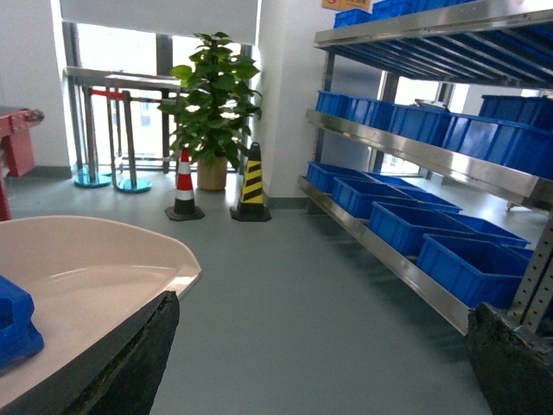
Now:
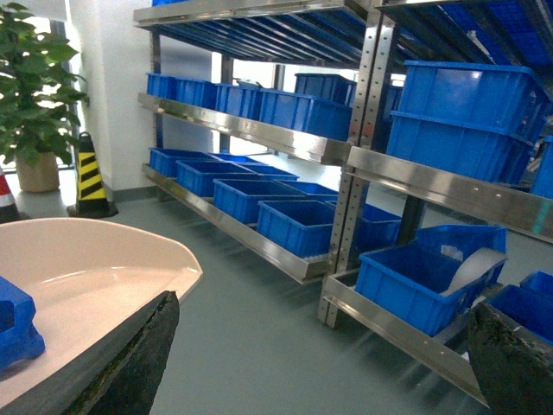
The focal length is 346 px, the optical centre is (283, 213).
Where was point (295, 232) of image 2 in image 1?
[469, 277]
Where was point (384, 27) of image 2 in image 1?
out of view
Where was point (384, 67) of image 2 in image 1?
out of view
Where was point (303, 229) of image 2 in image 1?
[480, 276]
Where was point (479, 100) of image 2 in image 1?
out of view
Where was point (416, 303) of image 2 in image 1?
out of view
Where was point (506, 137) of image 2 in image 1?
out of view
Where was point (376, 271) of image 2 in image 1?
out of view
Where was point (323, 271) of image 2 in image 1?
hidden
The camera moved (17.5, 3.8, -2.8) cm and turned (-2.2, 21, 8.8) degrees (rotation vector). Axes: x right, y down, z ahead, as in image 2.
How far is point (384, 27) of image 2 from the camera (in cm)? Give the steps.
Same point in image 1: out of view, so can't triangulate
Estimated depth ≈ 124.0 cm
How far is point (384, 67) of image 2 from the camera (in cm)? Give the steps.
Same point in image 1: out of view, so can't triangulate
Estimated depth ≈ 127.3 cm
